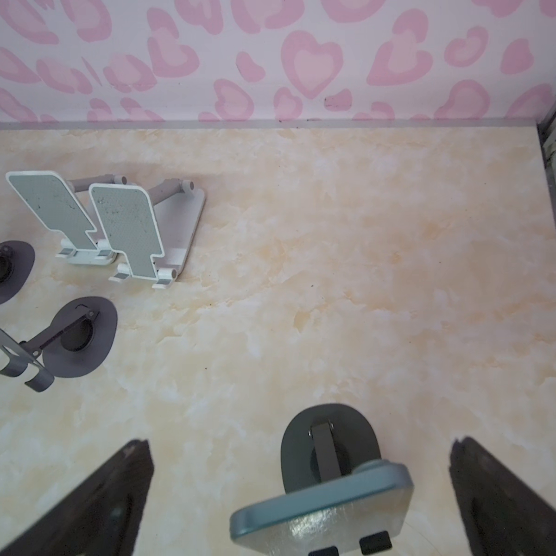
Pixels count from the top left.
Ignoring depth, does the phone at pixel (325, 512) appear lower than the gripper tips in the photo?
Yes.
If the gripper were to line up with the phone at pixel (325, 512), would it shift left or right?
Right for the phone at pixel (325, 512).
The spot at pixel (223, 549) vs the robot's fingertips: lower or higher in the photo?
The spot at pixel (223, 549) is lower in the photo.
